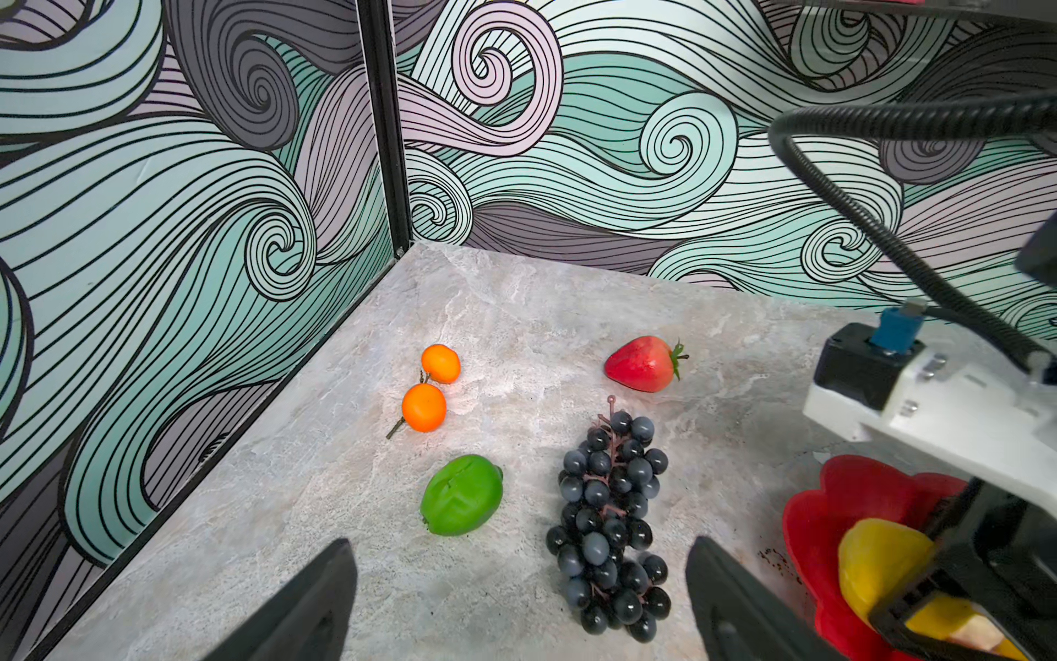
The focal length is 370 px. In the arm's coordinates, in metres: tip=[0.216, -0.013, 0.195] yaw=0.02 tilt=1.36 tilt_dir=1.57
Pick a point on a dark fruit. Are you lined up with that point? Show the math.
Dark fruit: at (658, 604)
Where the gripper would land if lowered straight down: below the picture
Offset right in the picture ~ 0.108 m
Offset up in the picture ~ 0.047 m
Picture right, in the arm's axes = (cos(yaw), sin(yaw)) = (cos(0.02), sin(0.02)) = (1.000, 0.020)
Picture up, in the arm's axes = (-sin(yaw), cos(yaw)) = (-0.020, 1.000)
Move = offset right * picture right + offset up * picture up = 0.108 * (1.000, 0.020) + 0.047 * (-0.020, 1.000) = (0.107, 0.049) m
New position = tip + move = (0.216, -0.013) + (0.107, 0.049) = (0.323, 0.036) m
Length of the move = sqrt(0.107**2 + 0.049**2) = 0.118 m
Lined up (within 0.02 m)? 0.118 >= 0.02, so no
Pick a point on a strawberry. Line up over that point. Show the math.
Strawberry: at (644, 363)
Where the gripper would land if lowered straight down: below the picture
Offset right in the picture ~ 0.146 m
Offset up in the picture ~ 0.251 m
Picture right, in the arm's axes = (cos(yaw), sin(yaw)) = (cos(0.02), sin(0.02)) = (1.000, 0.020)
Picture up, in the arm's axes = (-sin(yaw), cos(yaw)) = (-0.020, 1.000)
Move = offset right * picture right + offset up * picture up = 0.146 * (1.000, 0.020) + 0.251 * (-0.020, 1.000) = (0.141, 0.254) m
New position = tip + move = (0.216, -0.013) + (0.141, 0.254) = (0.357, 0.241) m
Length of the move = sqrt(0.141**2 + 0.254**2) = 0.291 m
Lined up before the move (within 0.02 m)? 0.291 >= 0.02, so no
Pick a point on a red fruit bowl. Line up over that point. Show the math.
Red fruit bowl: at (867, 489)
Where the gripper would land if lowered straight down: below the picture
Offset right in the picture ~ 0.293 m
Offset up in the picture ~ 0.117 m
Picture right, in the arm's axes = (cos(yaw), sin(yaw)) = (cos(0.02), sin(0.02)) = (1.000, 0.020)
Picture up, in the arm's axes = (-sin(yaw), cos(yaw)) = (-0.020, 1.000)
Move = offset right * picture right + offset up * picture up = 0.293 * (1.000, 0.020) + 0.117 * (-0.020, 1.000) = (0.291, 0.123) m
New position = tip + move = (0.216, -0.013) + (0.291, 0.123) = (0.507, 0.110) m
Length of the move = sqrt(0.291**2 + 0.123**2) = 0.316 m
Lined up before the move (within 0.02 m)? 0.316 >= 0.02, so no
